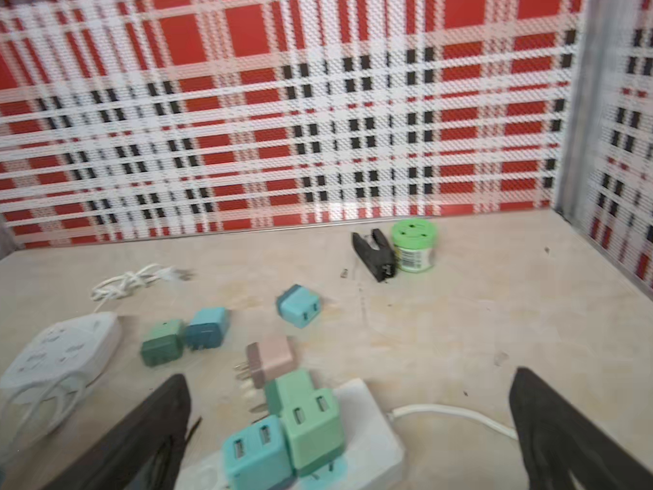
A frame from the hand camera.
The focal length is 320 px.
Input: To stop the white power strip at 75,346 from being pushed sideways into the pale blue socket block at 258,464, which side of the white power strip should a stopper go on, left or right, as the camera sees it?
A: right
B: left
Output: A
Input: If tape were laid horizontally from the left edge of the picture, which would it reach using less tape, the white power strip or the pale blue socket block at 258,464?
A: the pale blue socket block
B: the white power strip
Output: B
